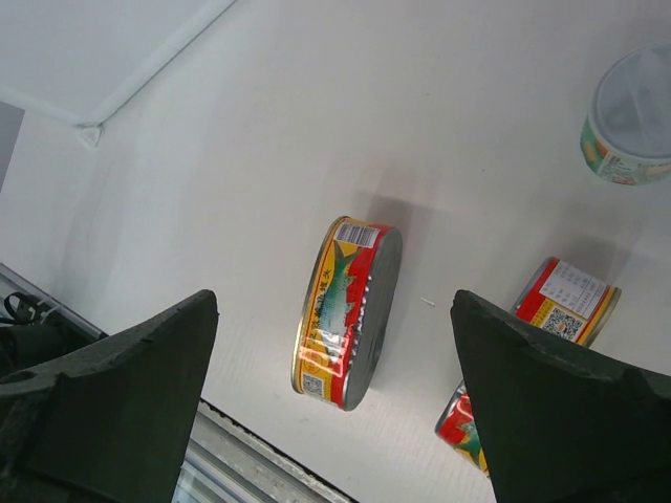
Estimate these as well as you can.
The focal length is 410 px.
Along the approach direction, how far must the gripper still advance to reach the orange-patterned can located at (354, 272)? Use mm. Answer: 87 mm.
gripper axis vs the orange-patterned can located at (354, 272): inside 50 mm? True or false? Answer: False.
